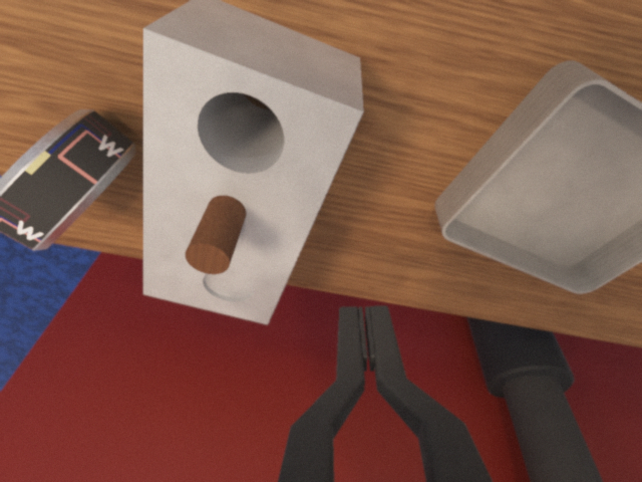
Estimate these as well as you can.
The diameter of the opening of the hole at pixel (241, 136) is 1.5 inches.
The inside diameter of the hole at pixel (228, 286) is 1.3 inches.
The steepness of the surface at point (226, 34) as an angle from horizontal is 90°.
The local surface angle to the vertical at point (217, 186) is 90°.
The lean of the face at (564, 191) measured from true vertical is 90°.
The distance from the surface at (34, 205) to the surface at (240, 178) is 4.1 inches.
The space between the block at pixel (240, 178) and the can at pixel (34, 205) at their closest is 0.8 inches.
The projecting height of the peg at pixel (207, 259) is 1.4 inches.
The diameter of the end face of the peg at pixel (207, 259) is 0.8 inches.
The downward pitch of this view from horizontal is 47°.
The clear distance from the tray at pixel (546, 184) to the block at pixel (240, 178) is 3.5 inches.
